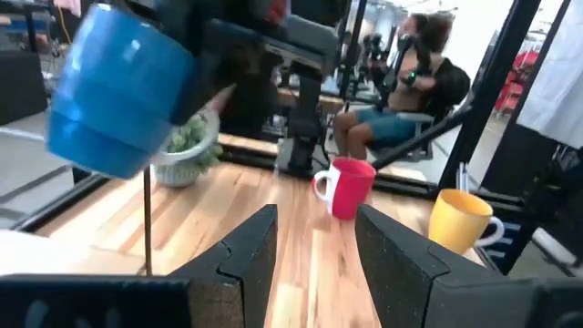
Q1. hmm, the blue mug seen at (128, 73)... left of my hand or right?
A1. Left.

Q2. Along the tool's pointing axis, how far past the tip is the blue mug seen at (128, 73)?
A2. 9.9 cm.

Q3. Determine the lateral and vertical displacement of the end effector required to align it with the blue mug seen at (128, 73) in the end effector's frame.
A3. 11.6 cm left, 4.7 cm up.

